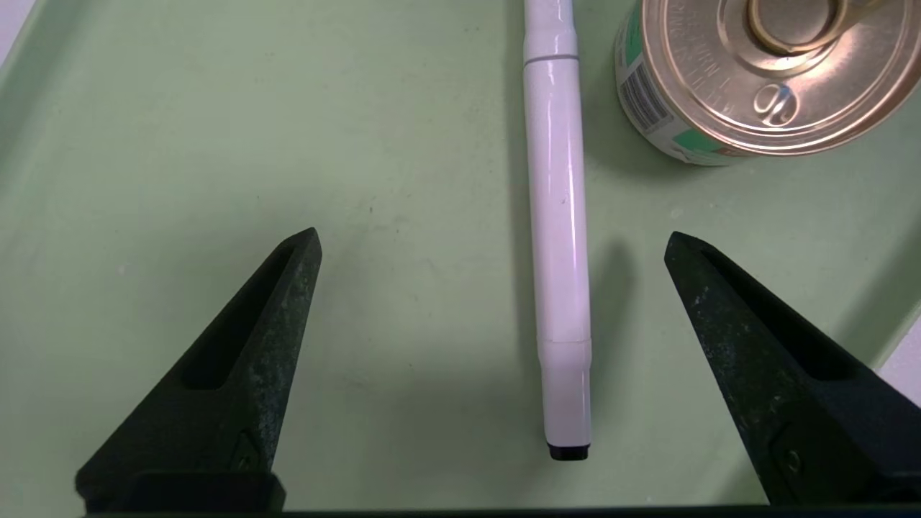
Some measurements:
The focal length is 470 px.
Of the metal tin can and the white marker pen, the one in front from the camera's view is the metal tin can.
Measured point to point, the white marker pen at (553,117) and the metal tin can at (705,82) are 38 millimetres apart.
